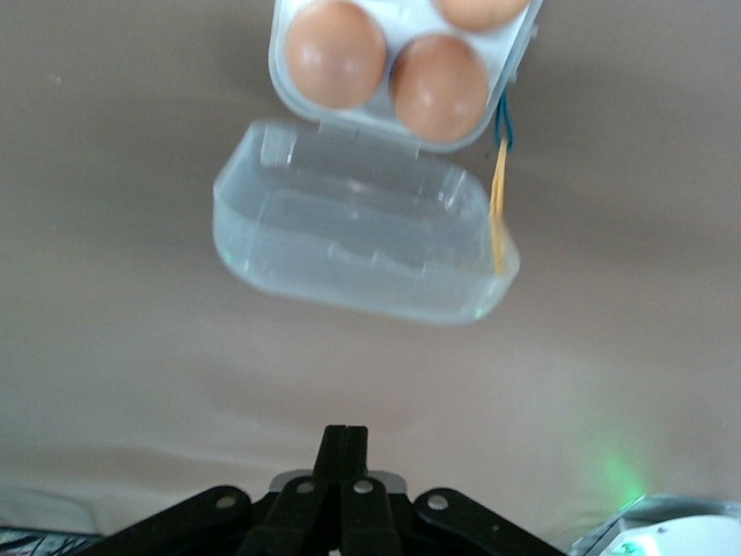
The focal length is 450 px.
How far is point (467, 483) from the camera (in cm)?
49.7
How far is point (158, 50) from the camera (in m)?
0.211
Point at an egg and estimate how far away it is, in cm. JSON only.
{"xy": [336, 43], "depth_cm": 17.0}
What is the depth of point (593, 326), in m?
0.339
